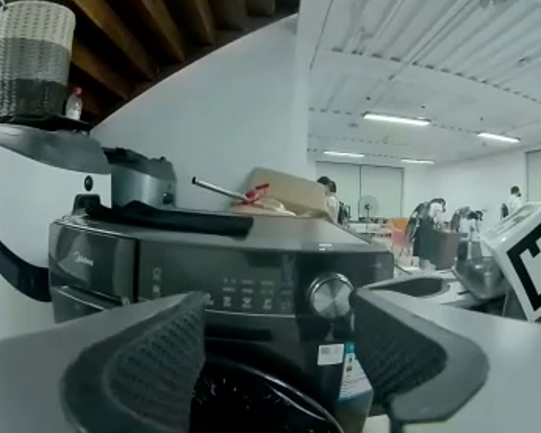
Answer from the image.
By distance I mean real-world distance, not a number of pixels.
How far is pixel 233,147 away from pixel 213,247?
About 1.56 meters.
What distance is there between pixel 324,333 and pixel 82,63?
About 1.81 meters.
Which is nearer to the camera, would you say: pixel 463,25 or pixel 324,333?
Pixel 324,333.
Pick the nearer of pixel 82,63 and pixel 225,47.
Pixel 82,63.
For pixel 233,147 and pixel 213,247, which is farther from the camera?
Pixel 233,147.
